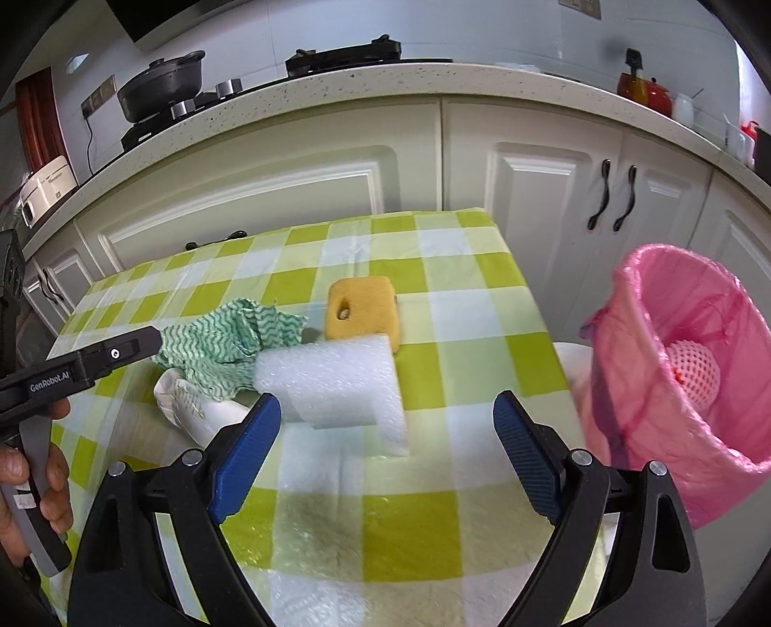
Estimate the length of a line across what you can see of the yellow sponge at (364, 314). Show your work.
Physical size ~ 5.4 cm
Opposite edges: (326, 314), (397, 314)
Size in pixels = 397 - 326 = 71 px
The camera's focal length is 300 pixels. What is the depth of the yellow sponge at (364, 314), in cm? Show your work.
Depth = focal length * physical size / size in pixels = 300 * 5.4 / 71 = 22.8 cm
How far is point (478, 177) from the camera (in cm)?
36.3
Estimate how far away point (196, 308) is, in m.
0.294
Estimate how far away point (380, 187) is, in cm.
37.9
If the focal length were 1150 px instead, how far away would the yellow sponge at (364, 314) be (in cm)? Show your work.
Depth = focal length * physical size / size in pixels = 1150 * 5.4 / 71 = 87.5 cm
